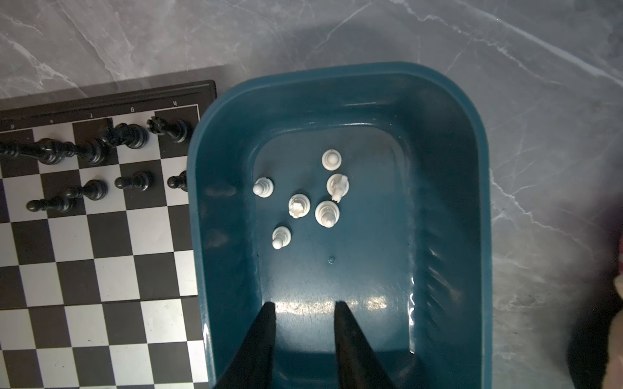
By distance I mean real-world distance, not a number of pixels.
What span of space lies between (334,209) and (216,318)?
0.11 metres

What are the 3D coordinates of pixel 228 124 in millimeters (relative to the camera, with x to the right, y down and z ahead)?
(-48, -38, 139)

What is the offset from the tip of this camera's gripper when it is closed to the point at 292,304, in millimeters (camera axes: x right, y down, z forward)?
(-10, 45, 99)

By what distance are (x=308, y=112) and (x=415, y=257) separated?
0.14 m

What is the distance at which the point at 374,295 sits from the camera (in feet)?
0.61

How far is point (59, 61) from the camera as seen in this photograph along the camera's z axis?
195mm

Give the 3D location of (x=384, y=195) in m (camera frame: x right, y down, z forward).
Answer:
(0.065, 0.005, 0.180)

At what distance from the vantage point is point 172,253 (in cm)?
17.9

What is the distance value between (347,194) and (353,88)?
8.0 cm

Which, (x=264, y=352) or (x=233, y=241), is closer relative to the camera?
(x=264, y=352)

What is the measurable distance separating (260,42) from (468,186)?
0.18m

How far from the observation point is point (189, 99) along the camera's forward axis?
0.553 ft

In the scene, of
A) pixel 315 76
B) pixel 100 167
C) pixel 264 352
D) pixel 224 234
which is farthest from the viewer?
pixel 100 167

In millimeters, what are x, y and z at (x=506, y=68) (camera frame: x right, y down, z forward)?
(157, -87, 170)

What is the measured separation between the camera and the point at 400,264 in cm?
18.3

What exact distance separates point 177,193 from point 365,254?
16.1cm

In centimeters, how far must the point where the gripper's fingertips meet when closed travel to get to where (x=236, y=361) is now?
3.6

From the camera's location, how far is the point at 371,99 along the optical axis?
0.14m

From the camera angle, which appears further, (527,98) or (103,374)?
(103,374)

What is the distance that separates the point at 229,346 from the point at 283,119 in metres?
0.16

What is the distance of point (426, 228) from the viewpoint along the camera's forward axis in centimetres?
16.8

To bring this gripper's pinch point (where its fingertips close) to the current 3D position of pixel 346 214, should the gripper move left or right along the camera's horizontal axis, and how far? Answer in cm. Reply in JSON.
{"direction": "right", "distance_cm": 3.6}

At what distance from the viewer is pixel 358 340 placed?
0.229 ft

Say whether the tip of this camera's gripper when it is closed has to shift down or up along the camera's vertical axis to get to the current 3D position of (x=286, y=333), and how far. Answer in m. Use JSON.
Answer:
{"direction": "down", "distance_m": 0.071}

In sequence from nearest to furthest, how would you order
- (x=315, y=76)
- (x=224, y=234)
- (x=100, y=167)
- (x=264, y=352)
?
(x=264, y=352) → (x=315, y=76) → (x=224, y=234) → (x=100, y=167)

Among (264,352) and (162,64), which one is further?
(162,64)

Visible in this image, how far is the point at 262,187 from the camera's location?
0.556 feet
